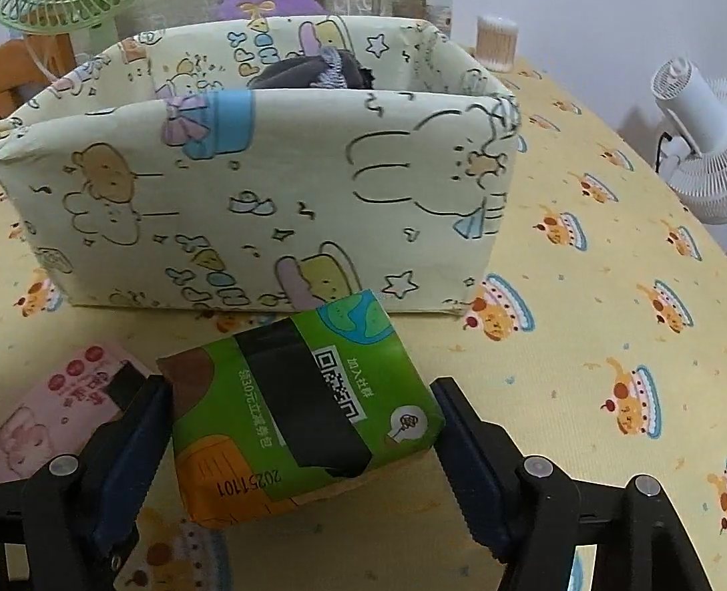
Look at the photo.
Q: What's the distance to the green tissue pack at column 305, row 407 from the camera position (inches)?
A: ~4.1 inches
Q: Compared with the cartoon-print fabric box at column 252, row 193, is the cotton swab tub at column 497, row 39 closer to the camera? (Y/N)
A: N
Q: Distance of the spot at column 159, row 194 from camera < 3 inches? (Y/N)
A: N
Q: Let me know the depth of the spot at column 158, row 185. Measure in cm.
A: ~11.7 centimeters
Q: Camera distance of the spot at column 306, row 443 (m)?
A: ~0.097 meters
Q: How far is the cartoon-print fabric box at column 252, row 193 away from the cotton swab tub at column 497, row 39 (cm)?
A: ~47.9 centimeters
